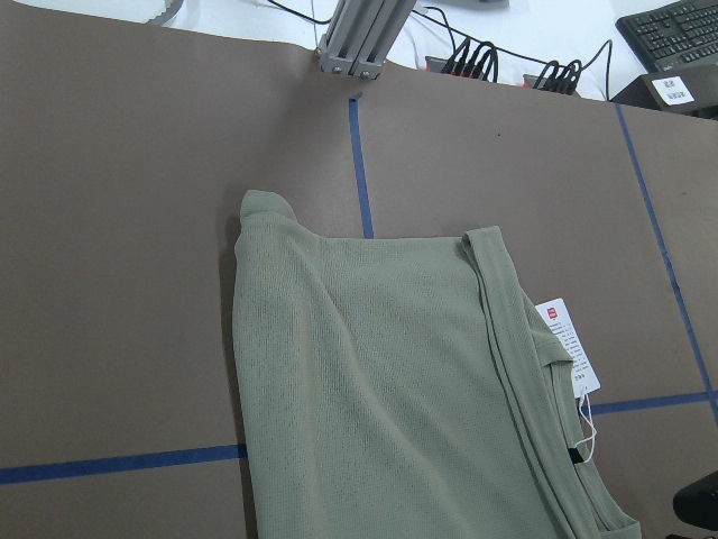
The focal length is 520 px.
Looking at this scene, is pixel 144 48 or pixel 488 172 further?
pixel 488 172

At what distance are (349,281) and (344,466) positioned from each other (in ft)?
0.529

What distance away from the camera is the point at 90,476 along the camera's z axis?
359 millimetres

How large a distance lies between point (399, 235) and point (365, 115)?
5.54 inches

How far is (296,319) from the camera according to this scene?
442 millimetres

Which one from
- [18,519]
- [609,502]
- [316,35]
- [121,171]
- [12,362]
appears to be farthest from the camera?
[316,35]

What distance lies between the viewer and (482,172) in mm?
591

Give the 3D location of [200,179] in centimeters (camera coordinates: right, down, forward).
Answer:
(-14.3, -8.4, 46.8)

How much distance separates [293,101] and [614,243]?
0.408m

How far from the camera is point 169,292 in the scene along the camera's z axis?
1.389 feet

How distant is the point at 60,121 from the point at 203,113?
120mm

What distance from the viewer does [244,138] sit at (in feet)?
1.634

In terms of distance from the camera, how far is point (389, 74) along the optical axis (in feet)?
1.944

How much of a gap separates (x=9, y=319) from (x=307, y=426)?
0.232 m

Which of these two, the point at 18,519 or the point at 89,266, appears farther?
the point at 89,266

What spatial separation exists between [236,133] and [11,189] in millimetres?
192

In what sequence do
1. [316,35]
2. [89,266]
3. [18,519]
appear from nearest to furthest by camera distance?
[18,519] < [89,266] < [316,35]

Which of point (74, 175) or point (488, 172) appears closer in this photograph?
point (74, 175)

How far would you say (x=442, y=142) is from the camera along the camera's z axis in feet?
1.922

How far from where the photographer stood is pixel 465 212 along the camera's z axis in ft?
1.842

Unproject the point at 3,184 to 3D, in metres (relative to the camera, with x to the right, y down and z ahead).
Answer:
(-0.278, -0.069, 0.407)

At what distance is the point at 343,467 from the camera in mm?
416

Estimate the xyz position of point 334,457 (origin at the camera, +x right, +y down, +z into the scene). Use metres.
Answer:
(-0.020, 0.148, 0.416)
